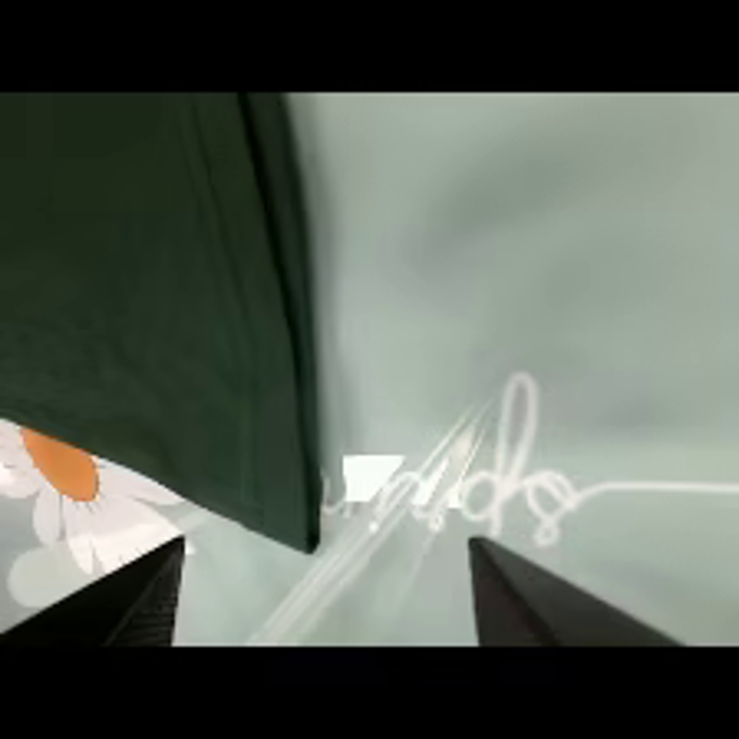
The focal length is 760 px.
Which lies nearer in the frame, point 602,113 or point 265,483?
point 602,113

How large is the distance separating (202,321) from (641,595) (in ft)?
0.453

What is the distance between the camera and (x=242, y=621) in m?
0.304

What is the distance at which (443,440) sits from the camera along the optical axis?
196mm

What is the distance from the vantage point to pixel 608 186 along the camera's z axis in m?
0.141

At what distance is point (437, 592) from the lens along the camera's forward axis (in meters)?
0.230

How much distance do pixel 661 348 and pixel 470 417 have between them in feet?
0.162

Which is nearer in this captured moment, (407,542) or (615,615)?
(615,615)

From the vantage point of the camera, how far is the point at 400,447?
8.06 inches

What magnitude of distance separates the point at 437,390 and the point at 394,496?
0.042 m

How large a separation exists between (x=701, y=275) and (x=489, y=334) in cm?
4.5

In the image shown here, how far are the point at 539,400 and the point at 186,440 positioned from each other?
0.127m

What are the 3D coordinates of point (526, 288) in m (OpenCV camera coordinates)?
(0.044, -0.026, 0.161)

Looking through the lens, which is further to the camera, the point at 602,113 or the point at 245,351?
the point at 245,351

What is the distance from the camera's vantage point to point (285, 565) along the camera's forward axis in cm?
26.6

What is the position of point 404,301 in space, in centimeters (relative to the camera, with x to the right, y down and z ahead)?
(2.0, -2.6, 17.9)

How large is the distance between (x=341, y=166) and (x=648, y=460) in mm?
94

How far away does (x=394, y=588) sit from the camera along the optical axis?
240 millimetres

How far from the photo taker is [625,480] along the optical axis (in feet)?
0.563

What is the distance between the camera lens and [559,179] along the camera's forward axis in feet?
0.477

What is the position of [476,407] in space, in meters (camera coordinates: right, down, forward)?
(0.038, -0.001, 0.184)
